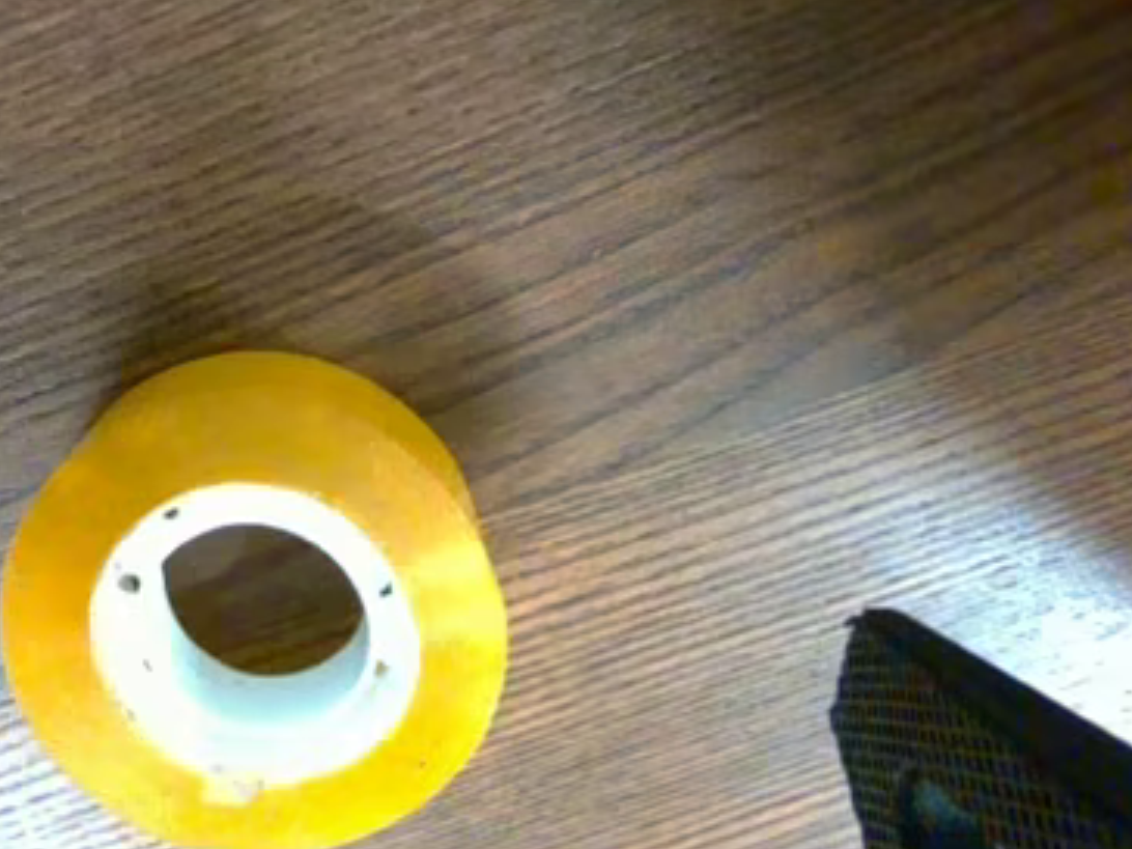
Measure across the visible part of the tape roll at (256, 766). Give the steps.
Real span: about 5.3 cm
Edge pixels: (12, 688), (478, 532)
Span in the image = sqrt((478 - 12)^2 + (688 - 532)^2) = 491 px
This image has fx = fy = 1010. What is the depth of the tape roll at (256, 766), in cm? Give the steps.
Depth = focal length * real span / span in the image = 1010 * 5.3 / 491 = 10.9 cm
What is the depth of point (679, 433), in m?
0.13
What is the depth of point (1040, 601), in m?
0.14
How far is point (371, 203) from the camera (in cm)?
12.0
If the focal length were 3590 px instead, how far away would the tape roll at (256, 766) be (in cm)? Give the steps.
Depth = focal length * real span / span in the image = 3590 * 5.3 / 491 = 38.8 cm
